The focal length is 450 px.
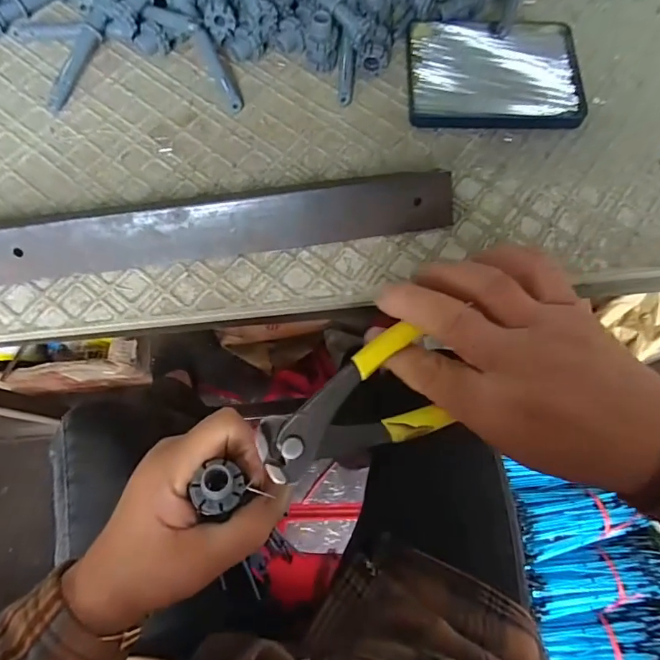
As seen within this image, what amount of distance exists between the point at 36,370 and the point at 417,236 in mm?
791

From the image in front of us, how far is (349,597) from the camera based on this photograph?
353 millimetres

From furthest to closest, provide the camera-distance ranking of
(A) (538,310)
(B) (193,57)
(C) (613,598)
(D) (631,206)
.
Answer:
(C) (613,598)
(B) (193,57)
(D) (631,206)
(A) (538,310)

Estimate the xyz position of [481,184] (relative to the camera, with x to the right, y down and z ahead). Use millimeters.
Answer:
(108, -104, 322)

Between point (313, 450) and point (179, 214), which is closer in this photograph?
point (313, 450)

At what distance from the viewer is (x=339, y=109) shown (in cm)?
33.9

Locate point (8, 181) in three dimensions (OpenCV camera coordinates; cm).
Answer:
(-22.6, -10.4, 31.8)

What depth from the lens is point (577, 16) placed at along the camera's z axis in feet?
1.212

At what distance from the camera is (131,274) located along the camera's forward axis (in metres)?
0.297

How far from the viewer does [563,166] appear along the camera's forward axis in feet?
1.076

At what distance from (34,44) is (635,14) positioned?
1.597ft

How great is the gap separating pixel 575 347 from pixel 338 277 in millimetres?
150

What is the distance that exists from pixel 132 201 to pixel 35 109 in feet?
0.365

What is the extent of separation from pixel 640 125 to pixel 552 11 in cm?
12.4

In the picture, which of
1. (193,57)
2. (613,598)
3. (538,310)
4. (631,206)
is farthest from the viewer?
(613,598)

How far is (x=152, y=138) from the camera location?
1.085 ft

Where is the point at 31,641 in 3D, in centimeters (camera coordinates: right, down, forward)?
(-14.1, 14.8, 21.4)

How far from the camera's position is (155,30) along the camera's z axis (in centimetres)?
33.8

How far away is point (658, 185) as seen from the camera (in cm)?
32.3

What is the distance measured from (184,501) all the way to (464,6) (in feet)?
1.307

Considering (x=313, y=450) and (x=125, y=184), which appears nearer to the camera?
(x=313, y=450)

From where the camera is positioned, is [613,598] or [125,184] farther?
[613,598]

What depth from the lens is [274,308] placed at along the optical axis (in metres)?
0.294
